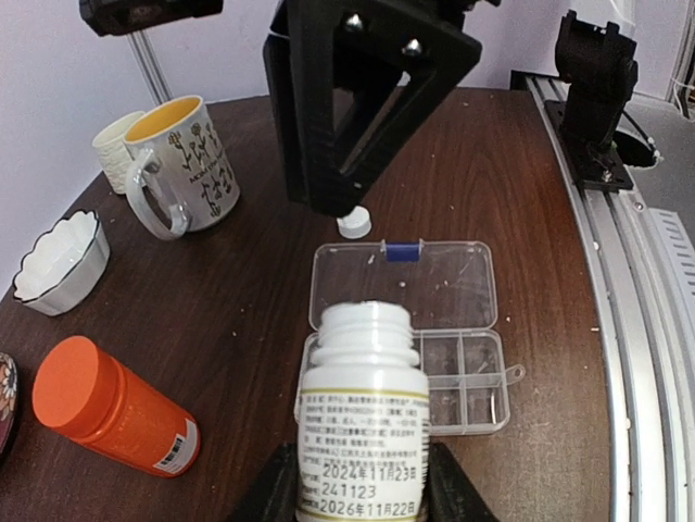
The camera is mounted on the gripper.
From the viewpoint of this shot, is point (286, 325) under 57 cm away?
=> yes
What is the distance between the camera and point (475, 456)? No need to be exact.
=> 19 cm
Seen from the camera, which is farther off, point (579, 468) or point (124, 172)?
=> point (124, 172)
